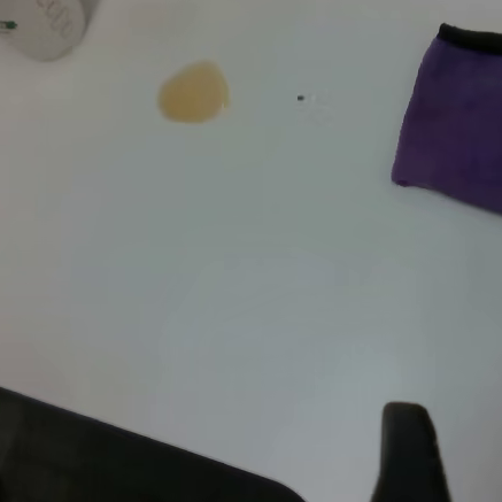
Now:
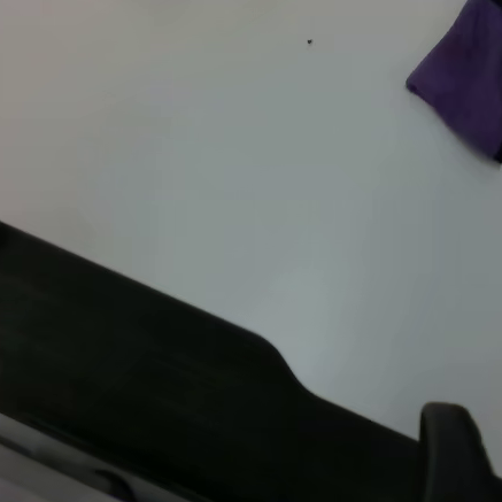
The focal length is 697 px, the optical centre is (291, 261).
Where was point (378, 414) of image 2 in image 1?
out of view
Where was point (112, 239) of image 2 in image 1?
[90, 369]
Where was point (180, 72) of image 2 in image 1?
[155, 157]
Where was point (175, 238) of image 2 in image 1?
[165, 357]
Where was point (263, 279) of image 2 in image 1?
[279, 396]
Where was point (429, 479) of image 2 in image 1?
on the gripper
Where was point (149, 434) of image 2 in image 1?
out of view
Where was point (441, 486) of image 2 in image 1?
on the gripper
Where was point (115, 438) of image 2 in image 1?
out of view
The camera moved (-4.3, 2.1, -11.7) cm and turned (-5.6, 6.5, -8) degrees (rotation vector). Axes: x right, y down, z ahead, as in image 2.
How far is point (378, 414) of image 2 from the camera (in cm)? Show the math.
In image 1: out of view, so can't triangulate
Depth ≈ 52.8 cm
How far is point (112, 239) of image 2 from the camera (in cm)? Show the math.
In image 1: (90, 369)
Lens distortion: small
Corrected for the turn = (90, 369) rotated by (5.6, -6.5, 8) degrees = (-6, 268)
Shift in x = -6 − 112 = -118 px
Pixels from centre = -6 − 291 = -297 px
Depth = (focal length × move right − pixels from centre × move ahead) / shift = (697 × (-4.3) − (-297) × (-11.7)) / (-118) = (-2997.1 − 3474.9) / (-118) = -6472 / (-118) = 54.8 cm
